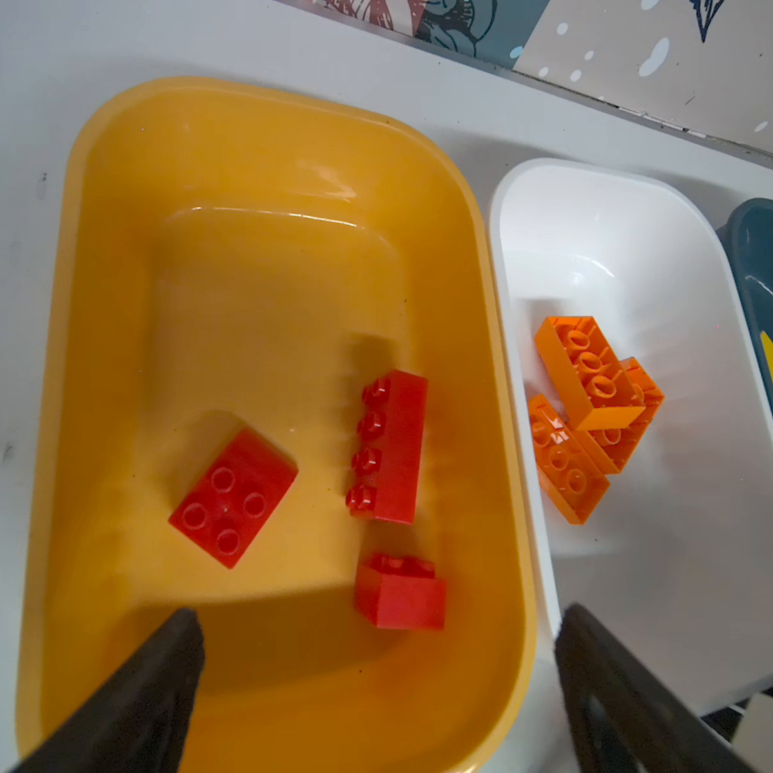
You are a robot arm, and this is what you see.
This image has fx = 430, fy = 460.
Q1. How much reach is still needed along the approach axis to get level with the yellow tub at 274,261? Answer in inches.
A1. 6.6in

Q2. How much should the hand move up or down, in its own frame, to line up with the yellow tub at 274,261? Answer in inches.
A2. up: 1.4in

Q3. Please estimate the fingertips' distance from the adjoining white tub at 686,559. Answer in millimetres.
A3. 259mm

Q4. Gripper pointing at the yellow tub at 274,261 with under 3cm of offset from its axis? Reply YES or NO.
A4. NO

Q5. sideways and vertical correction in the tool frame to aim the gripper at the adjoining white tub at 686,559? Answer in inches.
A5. right: 7.5in, down: 4.9in

